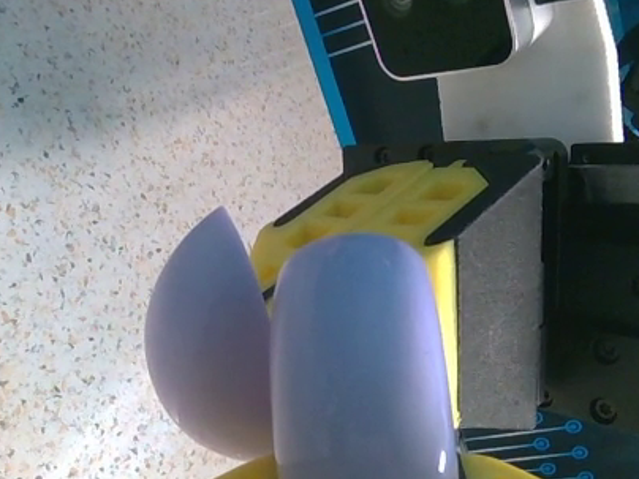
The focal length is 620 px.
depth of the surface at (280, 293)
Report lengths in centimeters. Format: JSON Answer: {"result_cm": 7.1}
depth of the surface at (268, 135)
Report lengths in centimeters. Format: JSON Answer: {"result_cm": 41.0}
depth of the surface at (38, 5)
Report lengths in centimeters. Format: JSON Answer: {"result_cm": 25.1}
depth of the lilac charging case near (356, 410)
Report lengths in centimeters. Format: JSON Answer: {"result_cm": 6.2}
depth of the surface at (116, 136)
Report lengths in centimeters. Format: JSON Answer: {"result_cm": 27.5}
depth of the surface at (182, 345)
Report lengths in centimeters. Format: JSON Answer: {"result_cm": 9.1}
